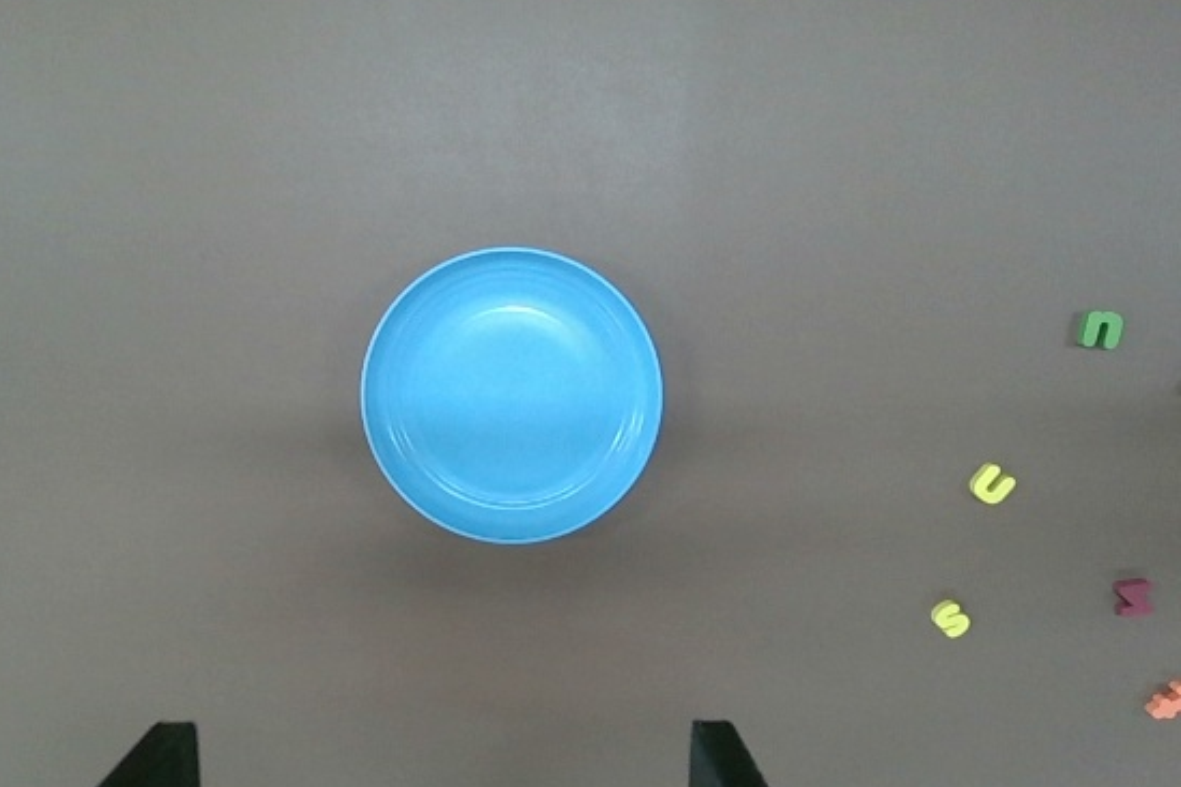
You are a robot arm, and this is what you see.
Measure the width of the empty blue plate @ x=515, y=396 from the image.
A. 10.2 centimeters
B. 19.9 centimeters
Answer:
B
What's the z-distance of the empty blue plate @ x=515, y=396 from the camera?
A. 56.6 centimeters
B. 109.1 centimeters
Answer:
A
